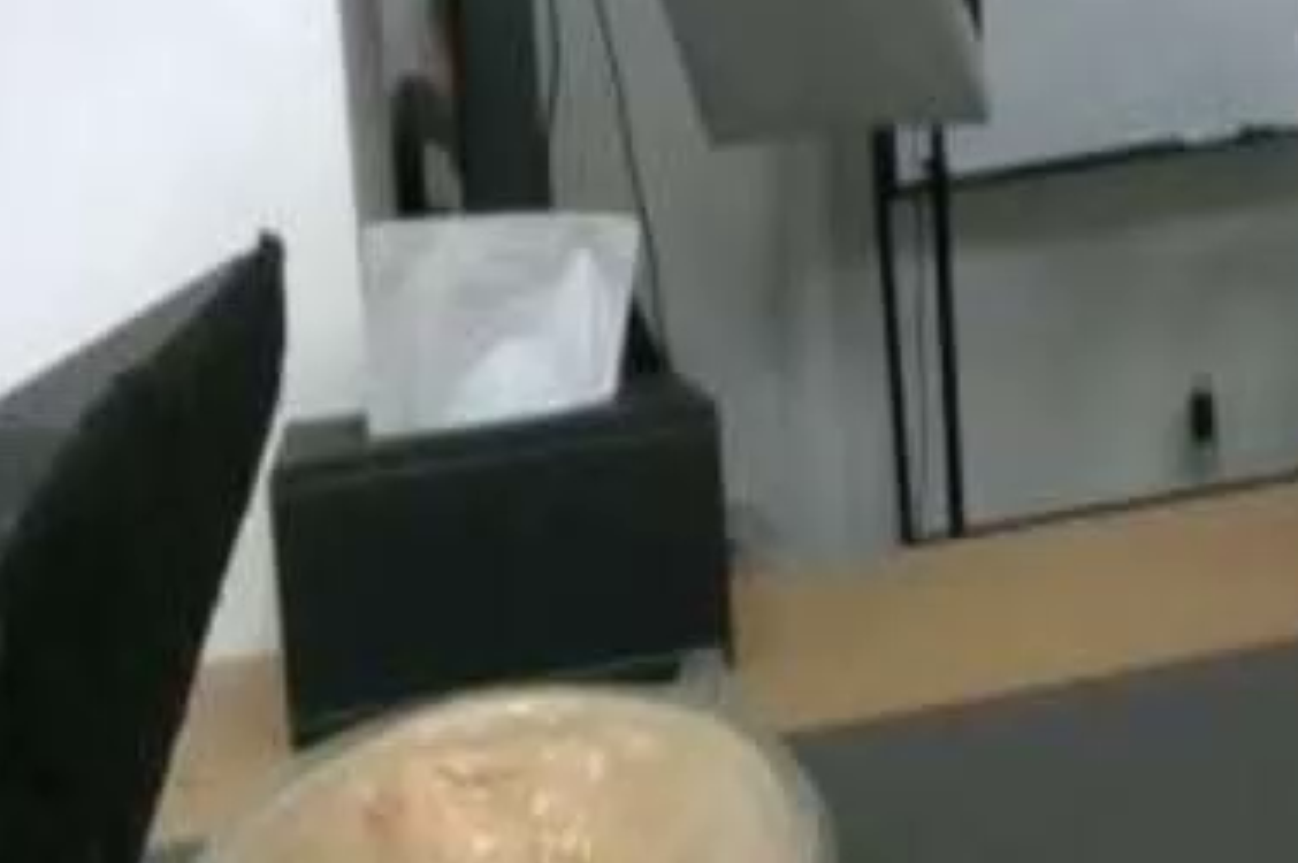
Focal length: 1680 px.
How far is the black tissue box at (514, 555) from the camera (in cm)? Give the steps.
Physical size ≈ 19.8 cm
Opposite edges: (280, 587), (725, 528)
Size in the image = √((725 − 280)² + (587 − 528)²) = 449 px
Distance from the camera = focal length × physical size ÷ size in the image = 1680 × 19.8 ÷ 449 = 74.1 cm
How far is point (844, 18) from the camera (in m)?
2.056
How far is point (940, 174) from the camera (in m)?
2.456
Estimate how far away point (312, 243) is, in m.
0.884
